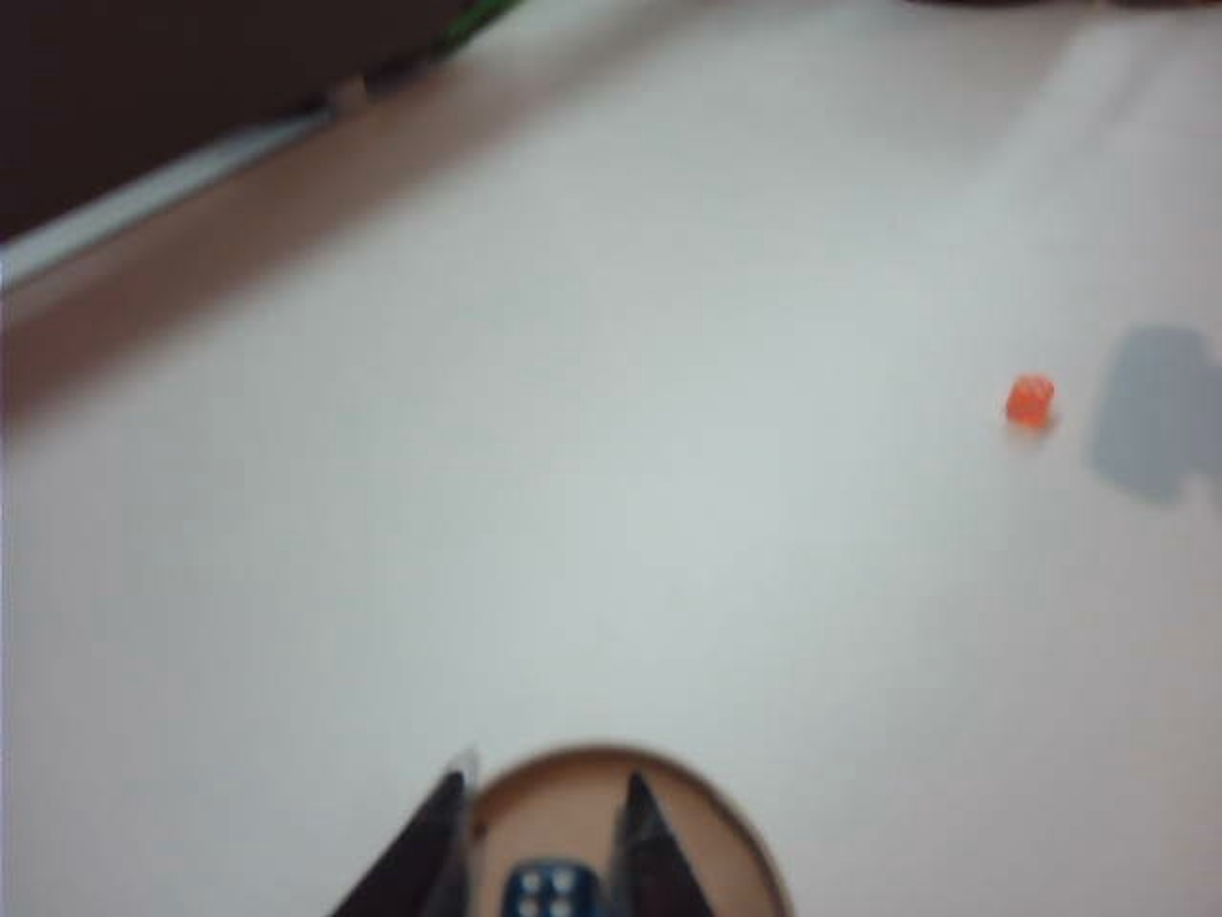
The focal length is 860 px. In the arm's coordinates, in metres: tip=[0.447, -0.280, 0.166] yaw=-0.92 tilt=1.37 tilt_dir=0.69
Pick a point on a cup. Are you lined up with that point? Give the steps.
Cup: at (716, 818)
Going straight down, the gripper lands at: (579, 885)
Error right in the picture ≈ 0.017 m
Error up in the picture ≈ 0.011 m
Picture right, in the arm's axes = (cos(yaw), sin(yaw)) = (cos(-0.92), sin(-0.92)) = (0.606, -0.796)
Picture up, in the arm's axes = (-sin(yaw), cos(yaw)) = (0.796, 0.606)
Move = error right × picture right + error up × picture up = 0.017 × (0.606, -0.796) + 0.011 × (0.796, 0.606) = (0.019, -0.007) m
Goal = tip + move = (0.447, -0.280) + (0.019, -0.007) = (0.466, -0.287) m
Distance to move = √(0.019² + (-0.007)²) = 0.02025 m
Lined up (within 0.02 m)? 0.02025 ≥ 0.02, so no
